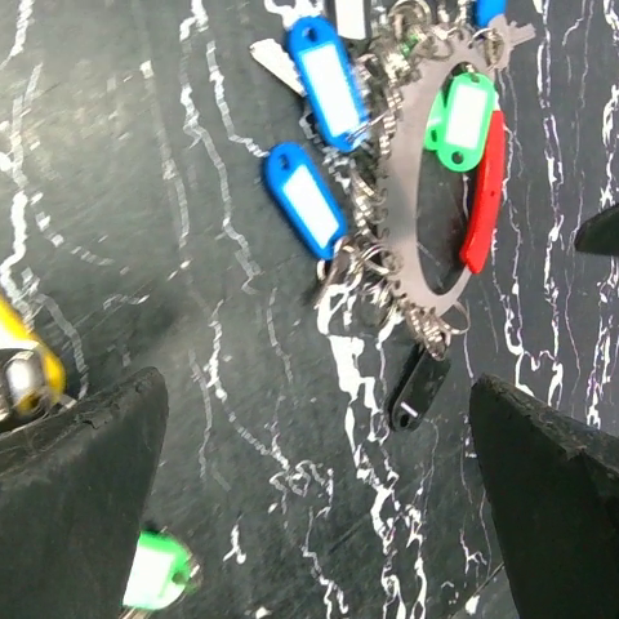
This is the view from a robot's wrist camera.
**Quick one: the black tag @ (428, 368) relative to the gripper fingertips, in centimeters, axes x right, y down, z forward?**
(5.3, 0.8, 12.3)

